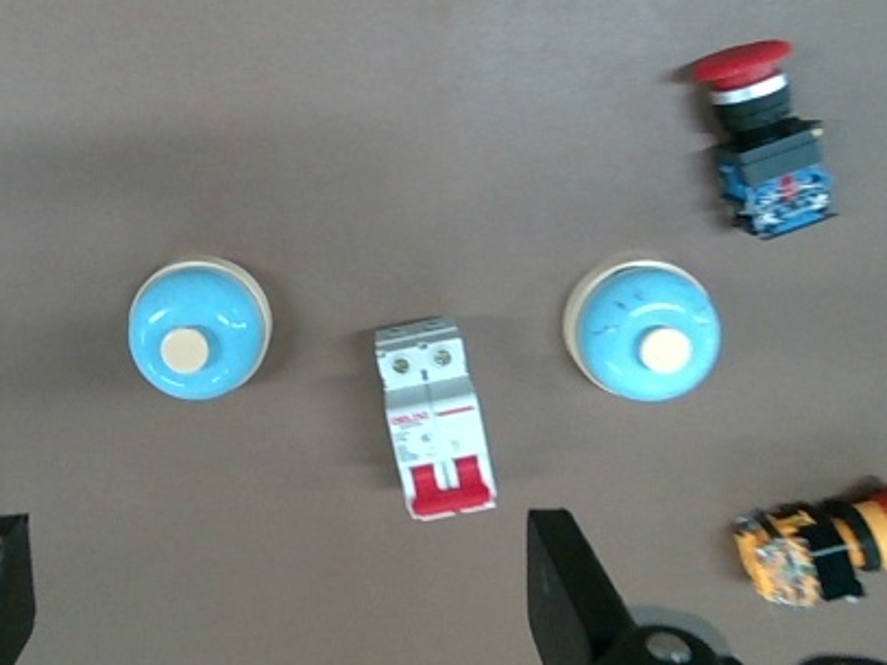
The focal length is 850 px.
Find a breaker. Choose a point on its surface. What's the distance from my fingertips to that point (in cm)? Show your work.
Where the fingertips would meet: pixel (278, 526), depth: about 16.4 cm
Breaker: pixel (434, 419), depth: about 33.0 cm
Ahead = object depth - fingertip depth = 33.0 - 16.4 = 16.6 cm
Right of the fingertips: about 5.0 cm
Down from the fingertips: about 1.9 cm
Total distance = sqrt(ahead^2 + right^2 + down^2) = sqrt(16.6^2 + 5.0^2 + 1.9^2) = 17.4 cm
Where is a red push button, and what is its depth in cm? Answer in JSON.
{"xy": [763, 138], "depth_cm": 35.0}
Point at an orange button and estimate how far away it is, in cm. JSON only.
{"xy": [835, 543], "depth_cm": 37.1}
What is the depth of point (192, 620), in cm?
41.8
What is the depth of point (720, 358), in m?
0.389
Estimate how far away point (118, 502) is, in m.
0.410
